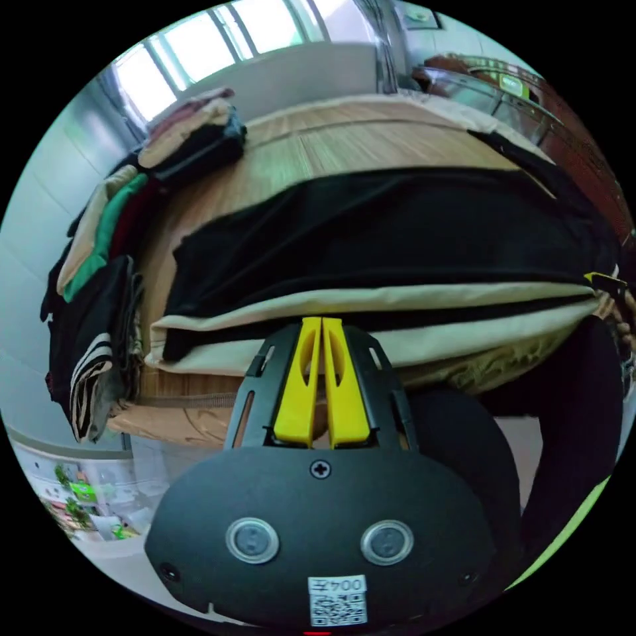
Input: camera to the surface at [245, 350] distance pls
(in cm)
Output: 21 centimetres
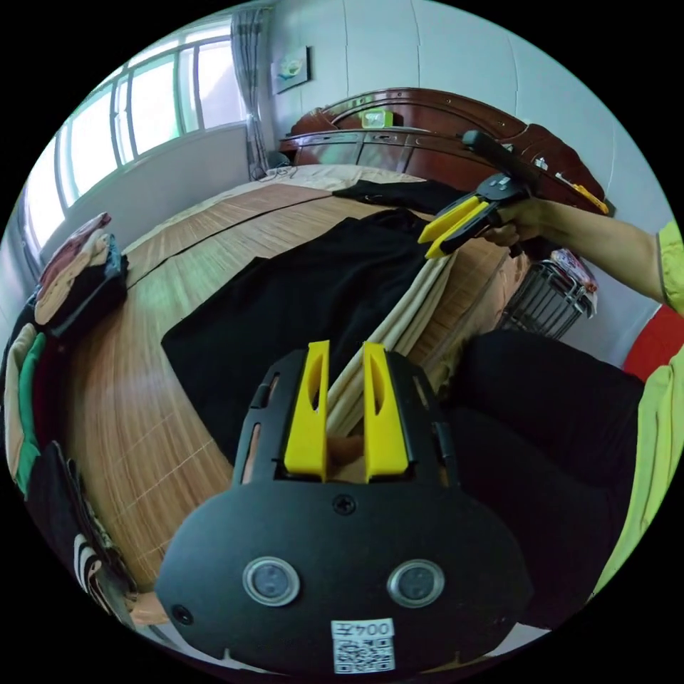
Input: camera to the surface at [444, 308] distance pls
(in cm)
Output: 35 centimetres
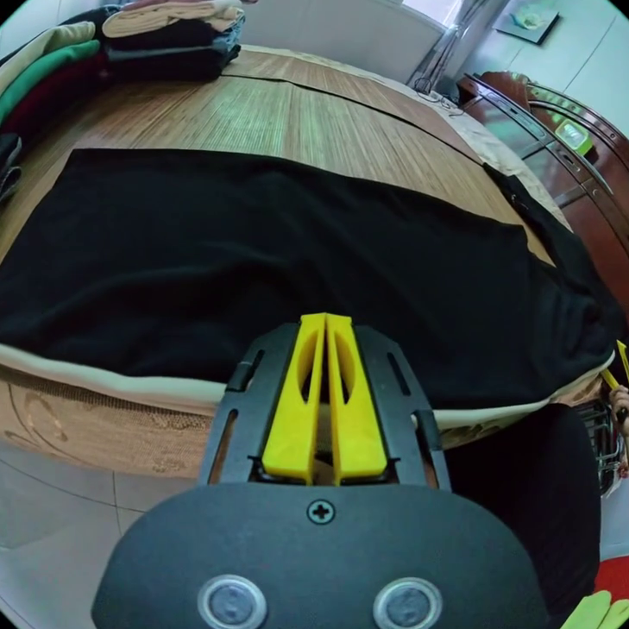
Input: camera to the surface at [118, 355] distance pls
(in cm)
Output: 15 centimetres
